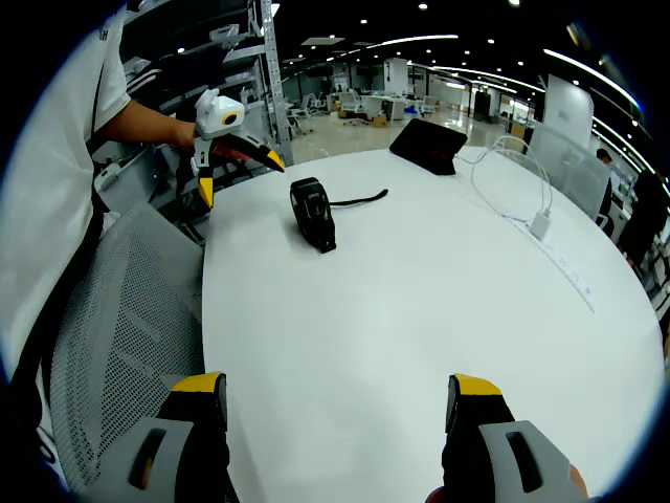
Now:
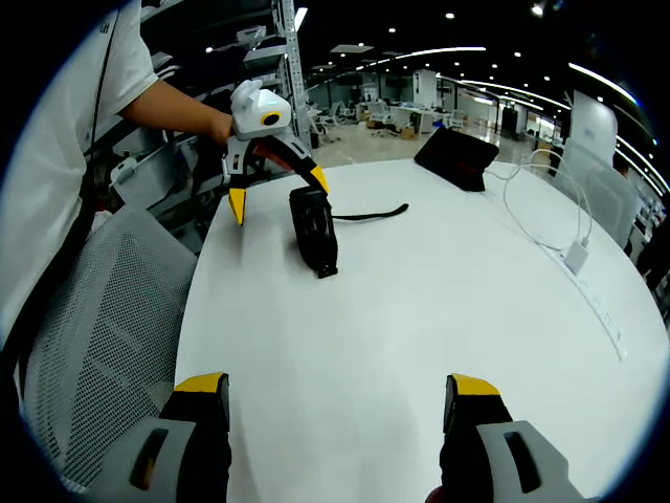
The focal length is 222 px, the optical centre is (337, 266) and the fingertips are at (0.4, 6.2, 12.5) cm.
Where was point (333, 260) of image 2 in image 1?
[332, 238]
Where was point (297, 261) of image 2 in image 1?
[300, 241]
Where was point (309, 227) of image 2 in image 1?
[312, 212]
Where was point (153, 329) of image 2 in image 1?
[171, 320]
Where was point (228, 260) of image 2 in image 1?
[235, 246]
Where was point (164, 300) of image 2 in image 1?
[179, 290]
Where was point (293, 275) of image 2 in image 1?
[297, 253]
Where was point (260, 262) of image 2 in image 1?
[264, 245]
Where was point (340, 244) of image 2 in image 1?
[336, 225]
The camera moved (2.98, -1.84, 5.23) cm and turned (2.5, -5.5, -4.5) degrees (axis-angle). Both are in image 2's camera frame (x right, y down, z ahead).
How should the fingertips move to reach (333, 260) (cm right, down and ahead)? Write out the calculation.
In image 1: (332, 238)
Lens distortion: small
With the camera's turn undone = (332, 238) rotated by (-2.5, 5.5, 4.5) degrees = (355, 248)
Parallax in x = 355 − 333 = 22 px
Pixels from centre = 355 − 337 = 18 px
Depth = (focal length × move right − pixels from centre × move ahead) ÷ parallax = (222 × 2.98 − 18 × 5.23) ÷ 22 = (661.56 − 94.14) ÷ 22 = 567.42 ÷ 22 = 25.8 cm
Right of the camera = (x − centre x) × depth ÷ focal length = (333 − 337) × 25.8 ÷ 222 = -0.5 cm
Down from the camera = (y − centre y) × depth ÷ focal length = (260 − 266) × 25.8 ÷ 222 = -0.7 cm
From the fingertips = (right, down, depth) − fingertips = (-0.5, -0.7, 25.8) − (0.4, 6.2, 12.5) = (-0.9, -6.9, 13.3) cm
Between the fingers? no
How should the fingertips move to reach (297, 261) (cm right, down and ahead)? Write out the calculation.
In image 1: (300, 241)
Lens distortion: small
With the camera's turn undone = (300, 241) rotated by (-2.5, 5.5, 4.5) degrees = (323, 249)
Parallax in x = 323 − 297 = 26 px
Pixels from centre = 323 − 337 = -14 px
Depth = (focal length × move right − pixels from centre × move ahead) ÷ parallax = (222 × 2.98 − (-14) × 5.23) ÷ 26 = (661.56 − (-73.22)) ÷ 26 = 734.78 ÷ 26 = 28.3 cm
Right of the camera = (x − centre x) × depth ÷ focal length = (297 − 337) × 28.3 ÷ 222 = -5.1 cm
Down from the camera = (y − centre y) × depth ÷ focal length = (261 − 266) × 28.3 ÷ 222 = -0.6 cm
From the fingertips = (right, down, depth) − fingertips = (-5.1, -0.6, 28.3) − (0.4, 6.2, 12.5) = (-5.5, -6.8, 15.8) cm
Between the fingers? no
